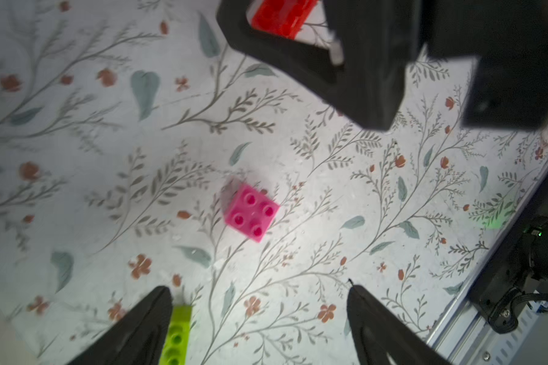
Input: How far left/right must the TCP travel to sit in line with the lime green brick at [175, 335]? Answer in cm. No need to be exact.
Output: 6 centimetres left, more or less.
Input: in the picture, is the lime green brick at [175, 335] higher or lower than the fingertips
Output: In the picture, the lime green brick at [175, 335] appears lower than the fingertips.
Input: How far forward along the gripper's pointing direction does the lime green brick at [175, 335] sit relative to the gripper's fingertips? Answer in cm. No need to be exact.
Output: Something like 2 centimetres.
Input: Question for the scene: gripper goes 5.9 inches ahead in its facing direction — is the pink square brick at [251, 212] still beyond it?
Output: no
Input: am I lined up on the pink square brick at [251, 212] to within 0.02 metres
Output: yes
